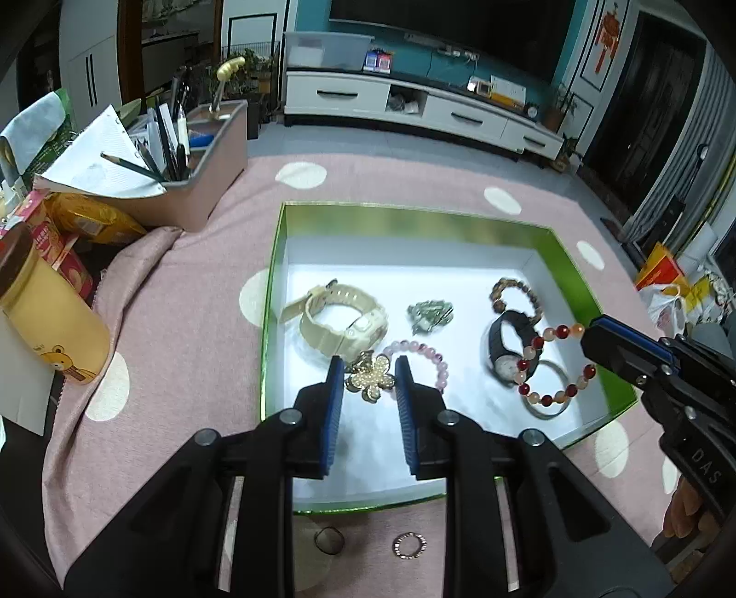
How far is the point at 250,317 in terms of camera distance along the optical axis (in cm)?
22.3

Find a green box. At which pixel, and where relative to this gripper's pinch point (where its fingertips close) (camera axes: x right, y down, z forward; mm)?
[414,216], offset (40, -98, 100)

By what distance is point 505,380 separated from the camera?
0.708 ft

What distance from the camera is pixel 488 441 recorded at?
6.6 cm

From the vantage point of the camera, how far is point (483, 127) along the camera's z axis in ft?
5.089

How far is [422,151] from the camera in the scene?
4.940ft

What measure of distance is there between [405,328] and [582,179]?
119.76 inches

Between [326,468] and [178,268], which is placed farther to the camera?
[178,268]

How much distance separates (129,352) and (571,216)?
71.9 cm

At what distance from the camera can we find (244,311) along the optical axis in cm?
22.5

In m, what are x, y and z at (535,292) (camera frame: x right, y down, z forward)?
(0.194, 0.001, 0.287)

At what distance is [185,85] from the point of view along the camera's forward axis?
0.224m

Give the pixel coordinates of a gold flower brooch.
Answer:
(370, 377)

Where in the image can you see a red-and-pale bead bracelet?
[550, 363]

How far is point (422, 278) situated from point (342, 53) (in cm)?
159.6

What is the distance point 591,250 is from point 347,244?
1.501ft

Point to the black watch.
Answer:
(504, 345)

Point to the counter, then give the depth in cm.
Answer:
[193,322], 20.8 cm

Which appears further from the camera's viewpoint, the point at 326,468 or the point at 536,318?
the point at 536,318

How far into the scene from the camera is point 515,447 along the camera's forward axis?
0.211 feet

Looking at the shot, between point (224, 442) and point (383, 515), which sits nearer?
point (224, 442)

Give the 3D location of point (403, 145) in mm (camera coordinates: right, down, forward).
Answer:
(211, -869, 1514)
